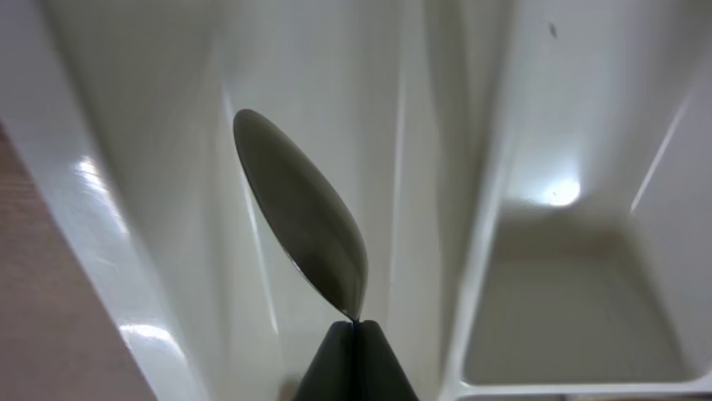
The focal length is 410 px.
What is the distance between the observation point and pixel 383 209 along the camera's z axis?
0.14 metres

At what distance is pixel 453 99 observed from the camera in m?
0.12

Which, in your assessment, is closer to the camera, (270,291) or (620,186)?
(620,186)

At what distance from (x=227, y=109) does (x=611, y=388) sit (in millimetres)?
150

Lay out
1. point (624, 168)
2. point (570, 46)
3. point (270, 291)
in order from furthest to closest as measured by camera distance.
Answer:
1. point (270, 291)
2. point (624, 168)
3. point (570, 46)

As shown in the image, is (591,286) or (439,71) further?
(591,286)

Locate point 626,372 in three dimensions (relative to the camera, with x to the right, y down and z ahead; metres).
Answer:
(0.087, 0.055, 0.130)

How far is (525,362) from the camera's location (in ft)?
0.43

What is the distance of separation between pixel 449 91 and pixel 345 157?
38 millimetres

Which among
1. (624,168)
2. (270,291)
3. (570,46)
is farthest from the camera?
(270,291)

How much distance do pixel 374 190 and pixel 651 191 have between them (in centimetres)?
9.2

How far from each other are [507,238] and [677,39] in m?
0.08

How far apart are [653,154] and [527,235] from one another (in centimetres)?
4.8

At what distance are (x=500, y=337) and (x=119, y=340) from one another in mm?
175

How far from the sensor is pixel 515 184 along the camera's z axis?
139mm

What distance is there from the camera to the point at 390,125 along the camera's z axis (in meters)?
0.12

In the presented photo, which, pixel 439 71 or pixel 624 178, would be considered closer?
pixel 439 71

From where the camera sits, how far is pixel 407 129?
0.13 m

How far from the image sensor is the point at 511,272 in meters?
0.15

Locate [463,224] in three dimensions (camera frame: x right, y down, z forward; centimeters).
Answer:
(3.9, 0.9, 14.7)

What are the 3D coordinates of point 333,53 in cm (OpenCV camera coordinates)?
(-0.6, -4.1, 11.3)

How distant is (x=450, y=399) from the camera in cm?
13.2

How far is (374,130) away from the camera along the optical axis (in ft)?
0.42
